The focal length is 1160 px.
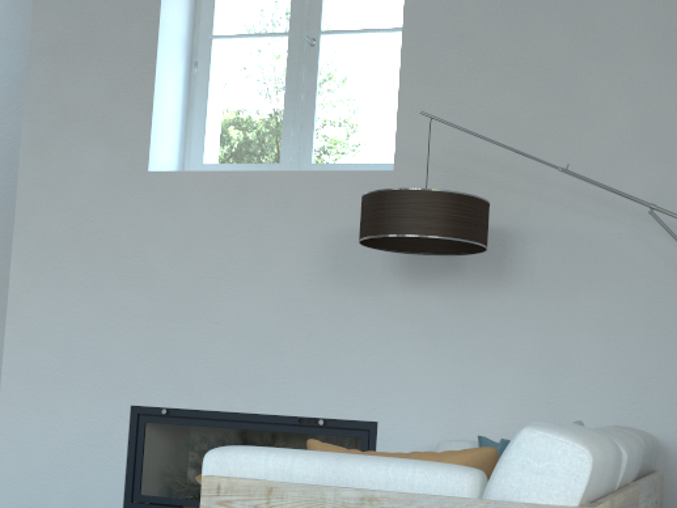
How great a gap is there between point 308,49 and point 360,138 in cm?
49

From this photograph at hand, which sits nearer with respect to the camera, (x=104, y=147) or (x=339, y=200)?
(x=339, y=200)

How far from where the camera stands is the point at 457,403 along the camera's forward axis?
4.52 m

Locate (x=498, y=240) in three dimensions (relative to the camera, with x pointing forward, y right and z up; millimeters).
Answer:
(4566, 629, 53)

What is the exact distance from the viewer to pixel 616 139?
14.7ft

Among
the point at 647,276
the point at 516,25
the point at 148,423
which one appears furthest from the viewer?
the point at 148,423

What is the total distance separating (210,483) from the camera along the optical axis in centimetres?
238

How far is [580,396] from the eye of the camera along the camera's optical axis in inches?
172

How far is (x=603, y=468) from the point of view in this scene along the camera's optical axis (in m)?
2.37

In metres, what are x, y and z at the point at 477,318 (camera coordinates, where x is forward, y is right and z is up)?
(4.55, 0.55, -0.26)

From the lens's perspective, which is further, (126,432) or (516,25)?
(126,432)

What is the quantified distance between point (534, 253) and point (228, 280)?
1303 millimetres

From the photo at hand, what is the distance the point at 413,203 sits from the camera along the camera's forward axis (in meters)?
4.03

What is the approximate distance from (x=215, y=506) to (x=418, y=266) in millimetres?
2409

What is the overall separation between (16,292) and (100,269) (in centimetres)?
43

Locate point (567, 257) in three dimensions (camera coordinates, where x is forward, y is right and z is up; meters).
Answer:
(4.47, 0.88, -0.01)

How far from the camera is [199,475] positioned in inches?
191

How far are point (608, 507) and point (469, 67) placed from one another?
2.65m

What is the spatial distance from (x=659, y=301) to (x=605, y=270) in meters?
0.23

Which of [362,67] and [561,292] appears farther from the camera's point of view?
[362,67]

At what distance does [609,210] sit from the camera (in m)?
4.44

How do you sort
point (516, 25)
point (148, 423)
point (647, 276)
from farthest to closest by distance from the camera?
point (148, 423), point (516, 25), point (647, 276)

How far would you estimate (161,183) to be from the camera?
5094 millimetres
